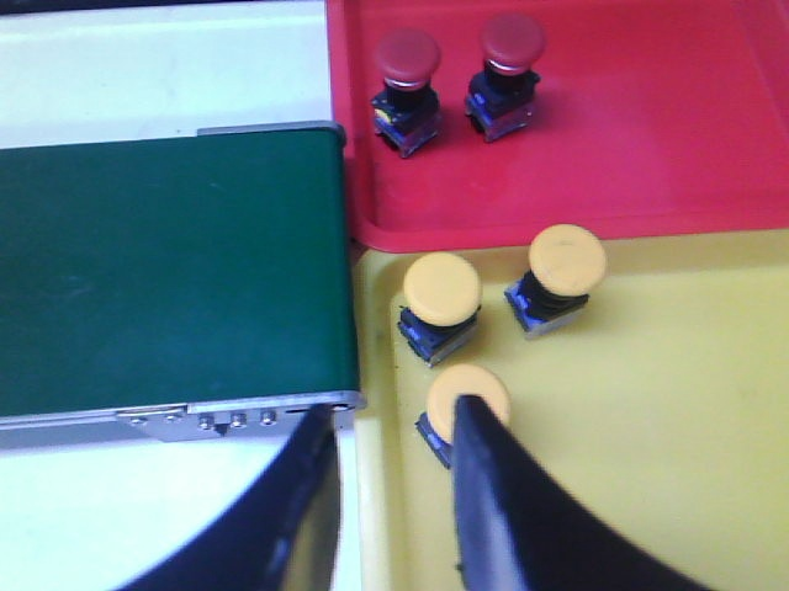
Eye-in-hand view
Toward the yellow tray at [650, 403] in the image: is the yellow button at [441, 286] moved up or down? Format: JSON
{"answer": "down"}
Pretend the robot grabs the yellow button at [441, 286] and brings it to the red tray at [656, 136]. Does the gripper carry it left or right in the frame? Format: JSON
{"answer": "right"}
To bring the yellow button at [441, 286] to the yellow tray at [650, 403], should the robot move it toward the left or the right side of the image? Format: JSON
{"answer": "right"}
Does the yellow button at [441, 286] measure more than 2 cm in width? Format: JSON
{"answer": true}
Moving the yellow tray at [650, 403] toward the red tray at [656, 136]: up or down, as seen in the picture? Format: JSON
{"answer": "up"}
